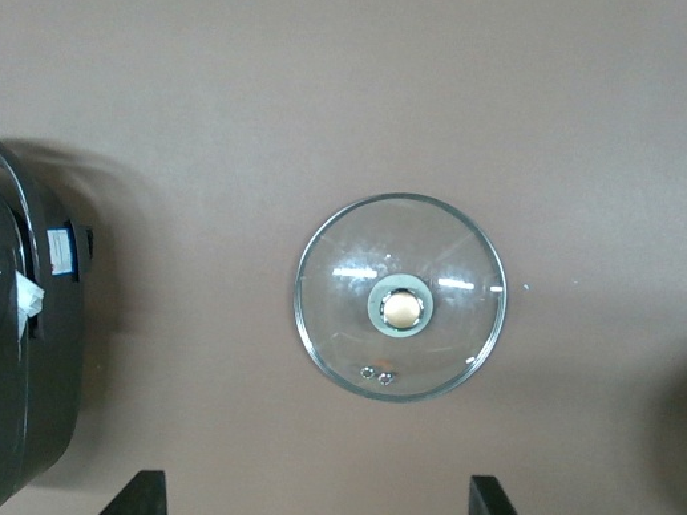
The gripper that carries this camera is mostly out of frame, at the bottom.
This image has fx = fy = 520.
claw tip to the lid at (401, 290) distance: 392 millimeters
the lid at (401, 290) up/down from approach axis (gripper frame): 48 millimeters up
